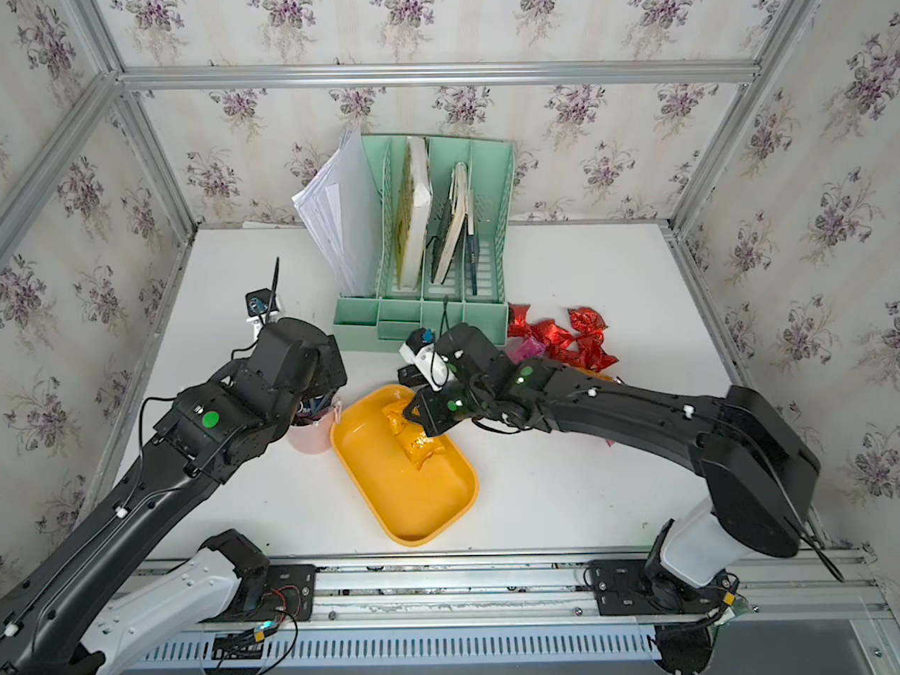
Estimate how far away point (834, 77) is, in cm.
83.1
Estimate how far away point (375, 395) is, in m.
0.88
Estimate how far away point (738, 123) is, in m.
1.04
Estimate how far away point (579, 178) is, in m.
1.20
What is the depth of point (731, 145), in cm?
108.4
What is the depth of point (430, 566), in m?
0.78
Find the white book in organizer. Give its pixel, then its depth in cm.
(416, 190), 90.9 cm
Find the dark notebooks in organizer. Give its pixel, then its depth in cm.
(456, 222), 97.7 cm
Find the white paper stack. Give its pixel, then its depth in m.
(340, 204), 0.920 m
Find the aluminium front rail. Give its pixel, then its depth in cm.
(787, 584), 76.9 cm
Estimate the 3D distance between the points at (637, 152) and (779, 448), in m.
0.83
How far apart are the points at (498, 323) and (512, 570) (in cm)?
41.9
